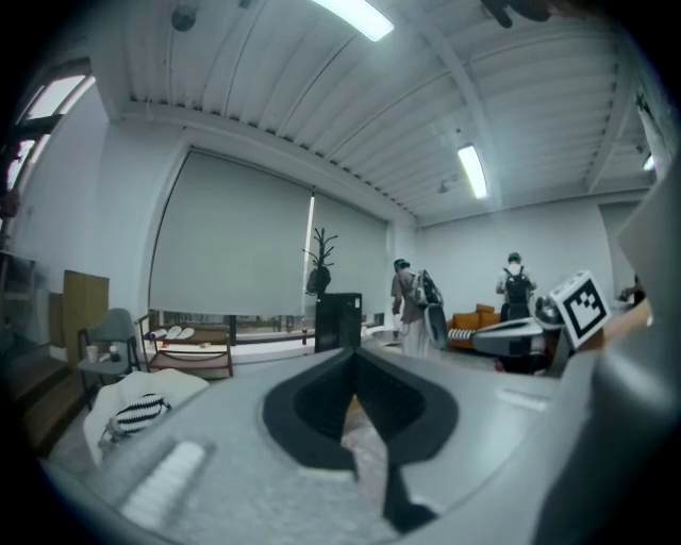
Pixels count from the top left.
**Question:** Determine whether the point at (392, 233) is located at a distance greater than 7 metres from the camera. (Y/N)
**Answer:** N

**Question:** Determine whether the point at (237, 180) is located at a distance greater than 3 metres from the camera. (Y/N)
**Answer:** N

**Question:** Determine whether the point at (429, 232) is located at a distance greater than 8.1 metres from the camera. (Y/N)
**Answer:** N

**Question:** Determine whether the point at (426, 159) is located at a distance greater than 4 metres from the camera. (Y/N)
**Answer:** N

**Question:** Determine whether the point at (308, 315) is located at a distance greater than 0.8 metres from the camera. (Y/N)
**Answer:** Y

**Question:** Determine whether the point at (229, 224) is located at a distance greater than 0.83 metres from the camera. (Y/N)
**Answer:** Y

